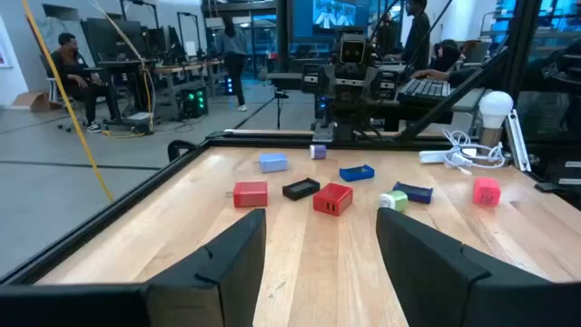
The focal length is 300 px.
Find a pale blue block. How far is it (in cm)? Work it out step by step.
Location: (273, 160)
Edge pixels: (260, 163), (287, 163)
Size in pixels = 287 - 260 = 27 px
True size ≈ 5.8 cm
Depth = focal length * true size / size in pixels = 300 * 5.8 / 27 = 64.4 cm
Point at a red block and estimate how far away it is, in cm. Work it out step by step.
Location: (333, 198)
Edge pixels: (315, 194), (349, 203)
Size in pixels = sqrt((349 - 315)^2 + (203 - 194)^2) = 35 px
True size ≈ 5.8 cm
Depth = focal length * true size / size in pixels = 300 * 5.8 / 35 = 49.7 cm
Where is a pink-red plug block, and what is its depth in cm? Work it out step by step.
Location: (487, 189)
Edge pixels: (485, 205), (488, 178)
Size in pixels = sqrt((488 - 485)^2 + (205 - 178)^2) = 27 px
True size ≈ 4.5 cm
Depth = focal length * true size / size in pixels = 300 * 4.5 / 27 = 50.0 cm
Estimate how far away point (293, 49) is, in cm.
122.9
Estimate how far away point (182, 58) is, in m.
4.722
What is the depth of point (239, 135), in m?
0.852
